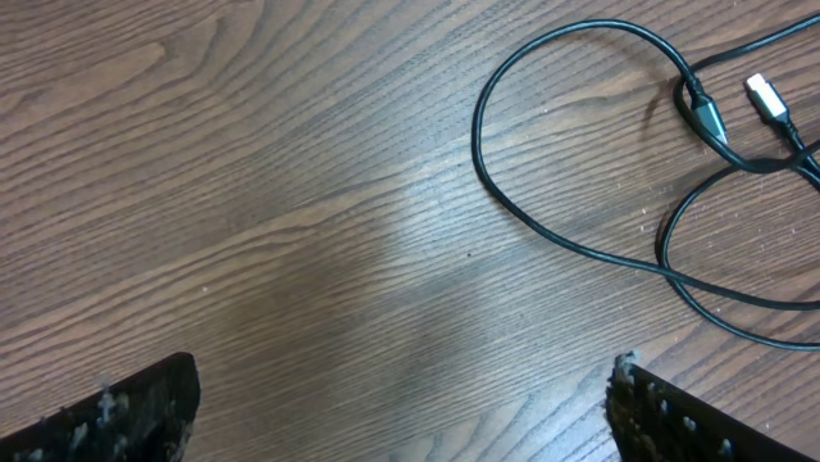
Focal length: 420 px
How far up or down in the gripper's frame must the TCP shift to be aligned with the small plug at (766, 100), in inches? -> 1.3 in up
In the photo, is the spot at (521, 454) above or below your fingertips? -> below
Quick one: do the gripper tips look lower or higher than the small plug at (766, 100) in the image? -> lower
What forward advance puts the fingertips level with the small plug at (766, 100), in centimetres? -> 19.0 cm
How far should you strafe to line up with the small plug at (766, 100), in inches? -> 8.5 in right
